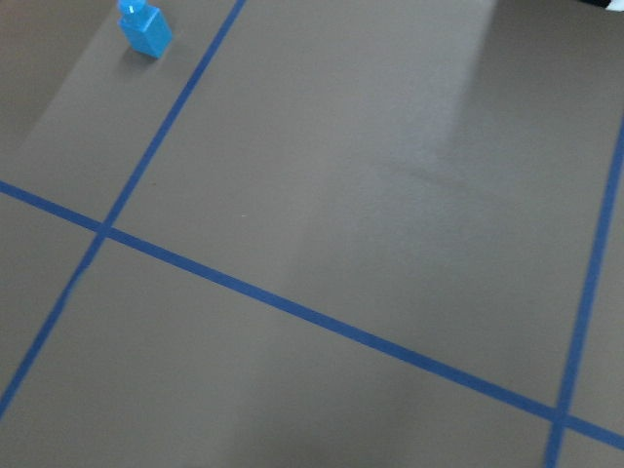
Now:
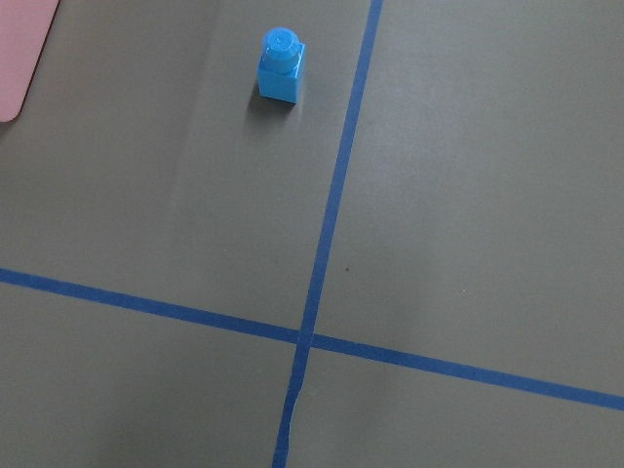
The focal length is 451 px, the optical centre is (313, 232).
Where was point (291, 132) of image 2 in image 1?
[147, 78]
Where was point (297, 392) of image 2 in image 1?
[84, 268]
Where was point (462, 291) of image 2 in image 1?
[242, 215]
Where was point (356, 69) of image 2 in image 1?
[213, 39]
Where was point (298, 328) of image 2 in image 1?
[102, 221]
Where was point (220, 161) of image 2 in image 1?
[88, 92]
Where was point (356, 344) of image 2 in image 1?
[142, 241]
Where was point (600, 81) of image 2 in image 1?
[417, 67]
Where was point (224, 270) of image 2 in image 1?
[62, 170]
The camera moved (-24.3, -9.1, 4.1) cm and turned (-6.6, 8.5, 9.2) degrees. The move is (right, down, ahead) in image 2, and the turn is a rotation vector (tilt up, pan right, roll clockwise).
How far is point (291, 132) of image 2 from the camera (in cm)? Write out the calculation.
Match in image 1: (147, 78)
Lens distortion: small
Without the rotation = (147, 78) rotated by (6.6, -8.5, -9.2) degrees = (25, 42)
Parallax in x = 25 - 291 = -266 px
Pixels from centre = 25 - 313 = -288 px
Depth = (focal length * move right - pixels from centre * move ahead) / parallax = (451 * (-24.3) - (-288) * 4.1) / (-266) = (-10959.3 - (-1180.8)) / (-266) = -9778.5 / (-266) = 36.8 cm
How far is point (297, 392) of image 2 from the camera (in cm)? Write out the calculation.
Match in image 1: (84, 268)
Lens distortion: small
Without the rotation = (84, 268) rotated by (6.6, -8.5, -9.2) degrees = (0, 262)
Parallax in x = 0 - 297 = -297 px
Pixels from centre = 0 - 313 = -313 px
Depth = (focal length * move right - pixels from centre * move ahead) / parallax = (451 * (-24.3) - (-313) * 4.1) / (-297) = (-10959.3 - (-1283.3)) / (-297) = -9676 / (-297) = 32.6 cm
